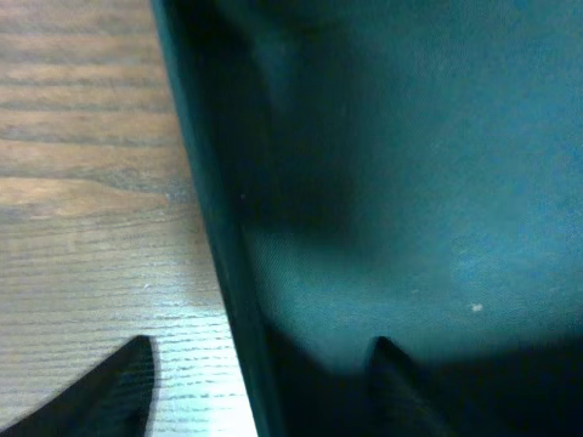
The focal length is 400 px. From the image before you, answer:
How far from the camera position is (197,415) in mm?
159

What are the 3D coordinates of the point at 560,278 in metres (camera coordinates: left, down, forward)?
(-0.106, 0.024, 0.165)

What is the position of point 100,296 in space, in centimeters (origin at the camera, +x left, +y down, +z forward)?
(7.9, 3.2, 15.6)

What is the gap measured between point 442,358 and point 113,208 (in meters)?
0.146

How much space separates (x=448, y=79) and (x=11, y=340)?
0.208 meters

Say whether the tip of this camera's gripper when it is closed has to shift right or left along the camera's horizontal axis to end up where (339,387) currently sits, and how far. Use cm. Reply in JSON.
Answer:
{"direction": "right", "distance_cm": 2.8}

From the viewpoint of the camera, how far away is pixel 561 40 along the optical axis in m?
0.168

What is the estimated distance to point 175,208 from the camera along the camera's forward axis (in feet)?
0.519

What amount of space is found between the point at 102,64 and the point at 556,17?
0.186 m

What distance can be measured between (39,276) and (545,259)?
206 mm

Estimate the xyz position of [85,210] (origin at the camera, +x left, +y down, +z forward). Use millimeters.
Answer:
(85, -3, 156)

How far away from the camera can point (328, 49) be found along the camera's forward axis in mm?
159

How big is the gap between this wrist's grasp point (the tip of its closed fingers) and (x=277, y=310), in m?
0.063

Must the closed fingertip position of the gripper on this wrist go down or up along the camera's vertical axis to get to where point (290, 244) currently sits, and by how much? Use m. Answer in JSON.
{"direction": "up", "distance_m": 0.023}

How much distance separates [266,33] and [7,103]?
111mm

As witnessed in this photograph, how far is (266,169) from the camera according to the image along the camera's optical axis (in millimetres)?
157

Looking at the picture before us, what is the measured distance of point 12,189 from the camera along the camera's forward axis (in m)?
0.154

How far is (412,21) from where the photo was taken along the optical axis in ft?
0.531

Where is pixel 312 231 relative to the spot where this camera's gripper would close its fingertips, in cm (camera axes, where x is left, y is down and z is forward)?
(-1.7, -2.9, 6.3)

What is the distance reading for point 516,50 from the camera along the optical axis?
0.544ft

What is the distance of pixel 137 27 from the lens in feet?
0.516

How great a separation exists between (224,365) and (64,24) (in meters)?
0.156
